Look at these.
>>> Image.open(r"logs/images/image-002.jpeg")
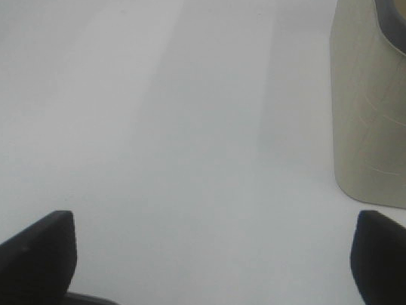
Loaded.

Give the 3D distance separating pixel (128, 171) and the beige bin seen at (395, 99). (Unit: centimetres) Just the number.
27.7

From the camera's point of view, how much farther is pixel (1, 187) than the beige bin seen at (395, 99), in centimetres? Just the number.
13.0

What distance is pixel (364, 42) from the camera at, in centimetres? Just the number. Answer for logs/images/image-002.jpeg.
33.1

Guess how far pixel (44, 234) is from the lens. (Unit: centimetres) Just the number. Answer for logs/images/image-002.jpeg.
10.2

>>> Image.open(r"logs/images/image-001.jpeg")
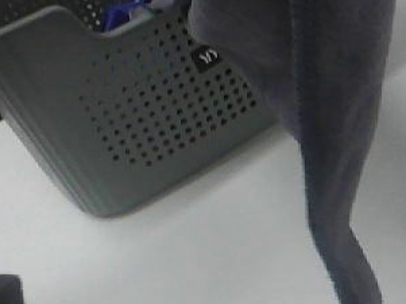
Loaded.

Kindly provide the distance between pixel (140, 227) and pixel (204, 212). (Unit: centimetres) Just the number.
5.4

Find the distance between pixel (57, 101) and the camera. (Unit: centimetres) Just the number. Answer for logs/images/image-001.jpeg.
48.4

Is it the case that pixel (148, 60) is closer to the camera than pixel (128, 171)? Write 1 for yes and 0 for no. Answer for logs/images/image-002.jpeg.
0

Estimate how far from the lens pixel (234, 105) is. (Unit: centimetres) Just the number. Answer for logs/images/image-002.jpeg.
48.8

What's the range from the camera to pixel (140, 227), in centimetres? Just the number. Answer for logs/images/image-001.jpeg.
55.5

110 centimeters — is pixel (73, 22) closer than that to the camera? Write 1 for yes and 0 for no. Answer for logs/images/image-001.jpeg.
1

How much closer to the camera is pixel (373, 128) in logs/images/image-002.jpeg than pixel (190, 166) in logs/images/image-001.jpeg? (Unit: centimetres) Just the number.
25.3

